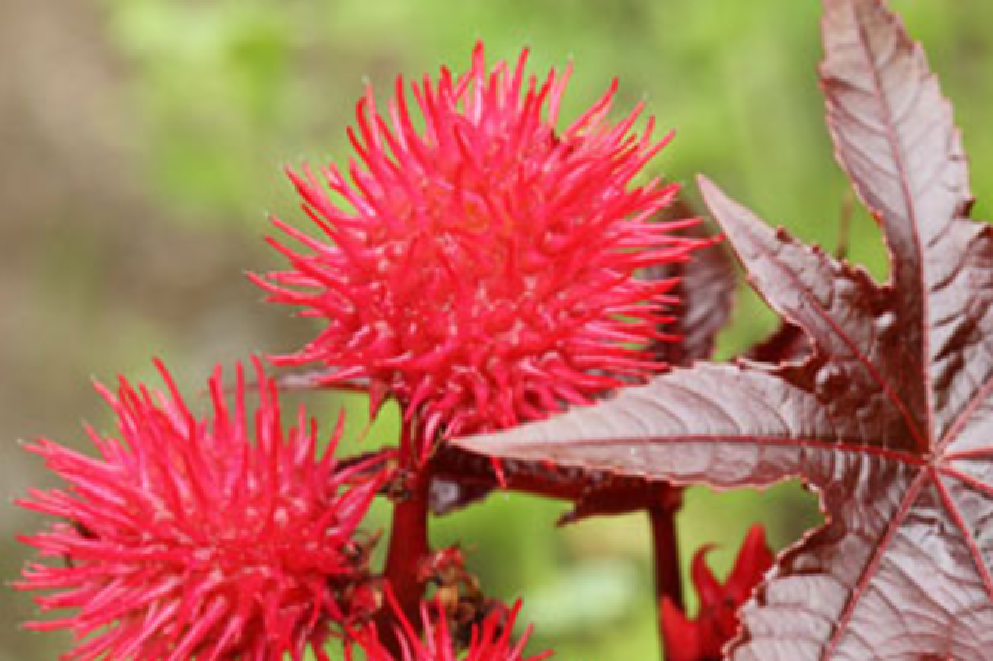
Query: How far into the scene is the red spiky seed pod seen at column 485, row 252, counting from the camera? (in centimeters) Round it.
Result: 20
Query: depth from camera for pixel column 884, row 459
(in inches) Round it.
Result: 8
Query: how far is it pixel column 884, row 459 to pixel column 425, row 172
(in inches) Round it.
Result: 2
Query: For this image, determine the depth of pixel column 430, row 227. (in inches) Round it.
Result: 8
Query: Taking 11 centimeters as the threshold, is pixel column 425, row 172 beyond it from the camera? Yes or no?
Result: Yes.
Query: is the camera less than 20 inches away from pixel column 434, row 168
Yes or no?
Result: Yes.
